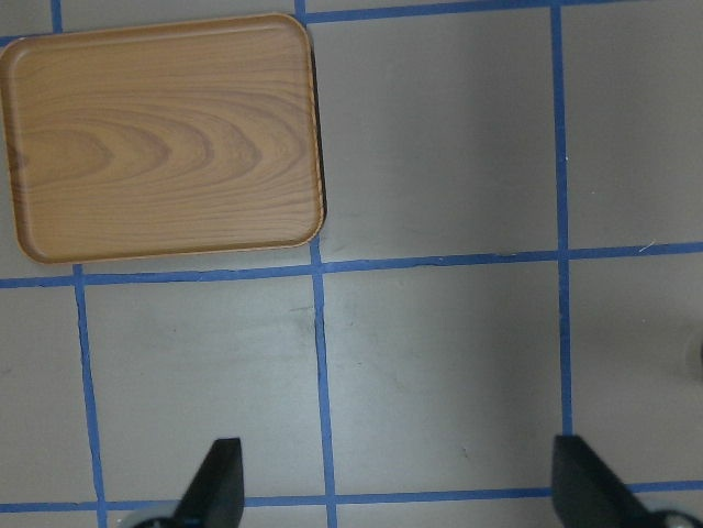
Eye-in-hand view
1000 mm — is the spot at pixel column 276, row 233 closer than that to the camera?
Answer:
yes
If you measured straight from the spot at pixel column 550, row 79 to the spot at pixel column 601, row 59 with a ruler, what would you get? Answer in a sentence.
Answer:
I get 51 mm.
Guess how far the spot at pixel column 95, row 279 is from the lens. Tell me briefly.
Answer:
515 mm or so.
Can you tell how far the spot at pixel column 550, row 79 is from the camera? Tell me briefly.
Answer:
Maybe 484 mm.
